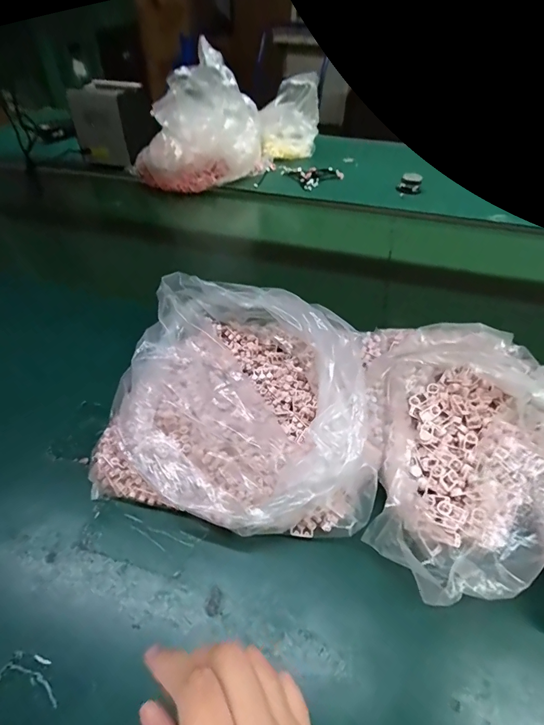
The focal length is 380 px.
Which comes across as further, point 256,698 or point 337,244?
point 337,244

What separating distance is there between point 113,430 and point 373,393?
0.839ft

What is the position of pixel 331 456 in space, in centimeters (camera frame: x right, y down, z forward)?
(4.6, 7.3, 29.8)

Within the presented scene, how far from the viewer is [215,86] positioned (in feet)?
2.14

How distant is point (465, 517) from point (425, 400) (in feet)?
0.40

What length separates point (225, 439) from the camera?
35.0 cm

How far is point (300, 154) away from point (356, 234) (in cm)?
34.5

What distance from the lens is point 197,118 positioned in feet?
2.42

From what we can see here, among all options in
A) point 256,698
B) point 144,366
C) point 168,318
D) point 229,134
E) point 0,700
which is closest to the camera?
point 256,698

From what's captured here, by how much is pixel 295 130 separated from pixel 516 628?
3.245 feet

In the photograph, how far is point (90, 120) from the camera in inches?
31.34

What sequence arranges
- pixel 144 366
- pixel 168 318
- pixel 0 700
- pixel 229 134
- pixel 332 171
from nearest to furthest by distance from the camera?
pixel 0 700
pixel 144 366
pixel 168 318
pixel 229 134
pixel 332 171

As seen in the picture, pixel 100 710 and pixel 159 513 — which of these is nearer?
pixel 100 710

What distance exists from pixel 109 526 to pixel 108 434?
8.0 centimetres

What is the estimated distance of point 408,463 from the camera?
1.168 feet

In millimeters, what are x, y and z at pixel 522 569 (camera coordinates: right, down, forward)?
(188, 155, 288)

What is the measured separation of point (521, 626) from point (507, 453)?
13.7 cm

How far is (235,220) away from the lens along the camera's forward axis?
85.3cm

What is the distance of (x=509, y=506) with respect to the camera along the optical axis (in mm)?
324

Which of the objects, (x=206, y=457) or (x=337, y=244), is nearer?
(x=206, y=457)

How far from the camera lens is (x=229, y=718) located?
0.513ft

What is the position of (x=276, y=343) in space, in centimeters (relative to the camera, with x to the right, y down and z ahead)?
(0.6, -2.3, 46.0)

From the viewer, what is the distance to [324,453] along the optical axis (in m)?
0.30
